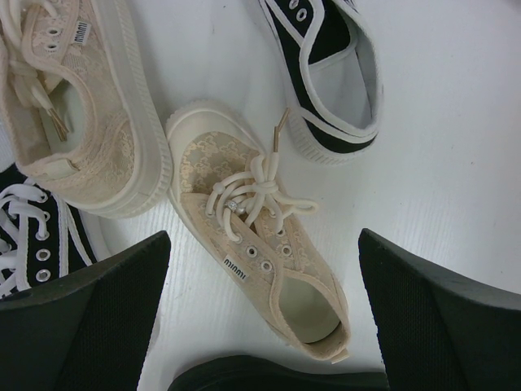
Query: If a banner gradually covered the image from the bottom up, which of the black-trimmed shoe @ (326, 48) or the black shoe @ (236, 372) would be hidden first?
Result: the black shoe
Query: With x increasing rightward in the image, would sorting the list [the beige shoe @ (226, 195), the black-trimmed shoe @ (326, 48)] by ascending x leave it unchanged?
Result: yes
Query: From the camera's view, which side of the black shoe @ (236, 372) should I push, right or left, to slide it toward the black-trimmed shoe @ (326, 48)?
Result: left
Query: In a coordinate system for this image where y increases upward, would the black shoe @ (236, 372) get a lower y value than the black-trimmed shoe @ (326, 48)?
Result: yes
